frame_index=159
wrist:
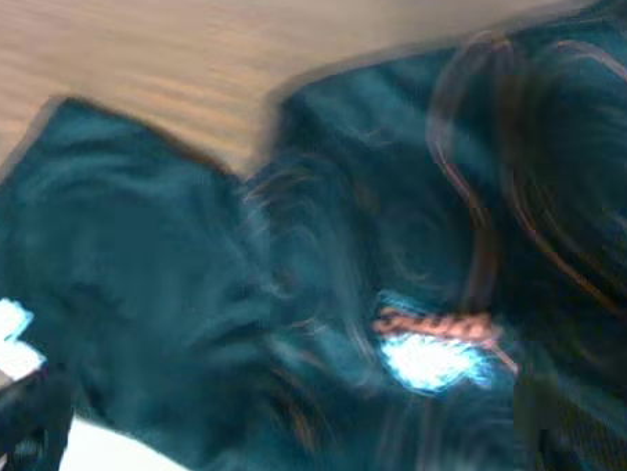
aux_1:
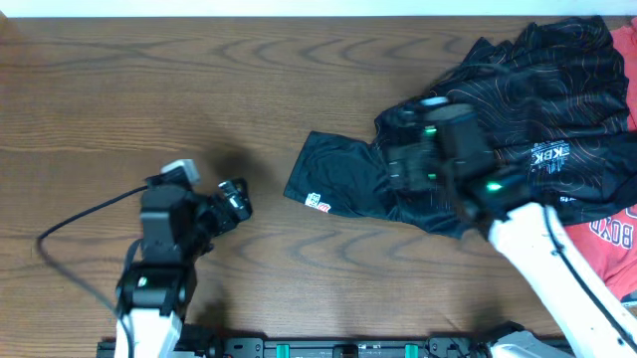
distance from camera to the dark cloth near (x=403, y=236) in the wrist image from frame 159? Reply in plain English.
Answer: The distance between the lens and the dark cloth near (x=403, y=236) in the wrist image from frame 159 is 27.8 cm.
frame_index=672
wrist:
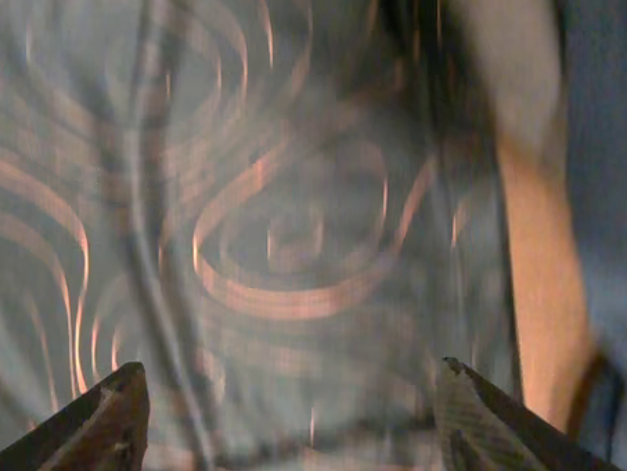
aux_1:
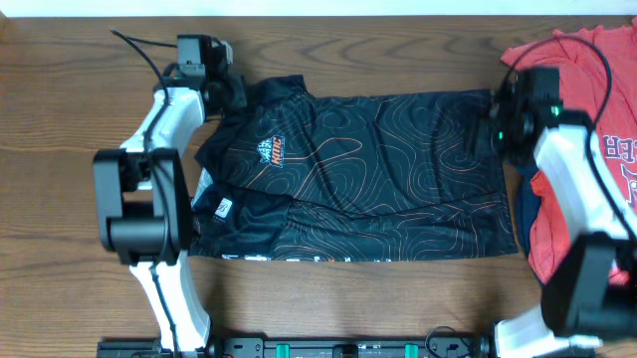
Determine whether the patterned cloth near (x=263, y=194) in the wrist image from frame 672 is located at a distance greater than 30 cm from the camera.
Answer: No.
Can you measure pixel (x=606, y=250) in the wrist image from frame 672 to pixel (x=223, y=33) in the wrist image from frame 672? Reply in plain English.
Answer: Pixel (x=606, y=250) in the wrist image from frame 672 and pixel (x=223, y=33) in the wrist image from frame 672 are 15.4 cm apart.
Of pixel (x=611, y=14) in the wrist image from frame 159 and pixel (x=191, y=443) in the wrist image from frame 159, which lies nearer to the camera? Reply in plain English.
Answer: Of pixel (x=191, y=443) in the wrist image from frame 159 and pixel (x=611, y=14) in the wrist image from frame 159, the one nearer the lens is pixel (x=191, y=443) in the wrist image from frame 159.
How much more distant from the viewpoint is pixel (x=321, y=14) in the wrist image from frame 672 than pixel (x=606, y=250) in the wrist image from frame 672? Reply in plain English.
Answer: Along the viewing axis, pixel (x=321, y=14) in the wrist image from frame 672 lies beyond pixel (x=606, y=250) in the wrist image from frame 672 by 3.0 cm.
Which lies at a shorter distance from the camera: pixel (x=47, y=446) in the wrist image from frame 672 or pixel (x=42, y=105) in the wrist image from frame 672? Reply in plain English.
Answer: Between pixel (x=47, y=446) in the wrist image from frame 672 and pixel (x=42, y=105) in the wrist image from frame 672, the one more in the foreground is pixel (x=47, y=446) in the wrist image from frame 672.
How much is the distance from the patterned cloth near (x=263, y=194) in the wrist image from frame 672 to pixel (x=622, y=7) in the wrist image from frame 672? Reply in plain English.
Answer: The distance of the patterned cloth near (x=263, y=194) in the wrist image from frame 672 from pixel (x=622, y=7) in the wrist image from frame 672 is about 12.9 cm.
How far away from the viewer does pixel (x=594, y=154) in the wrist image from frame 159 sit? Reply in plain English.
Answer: The distance from the camera to pixel (x=594, y=154) in the wrist image from frame 159 is 28.1 cm.
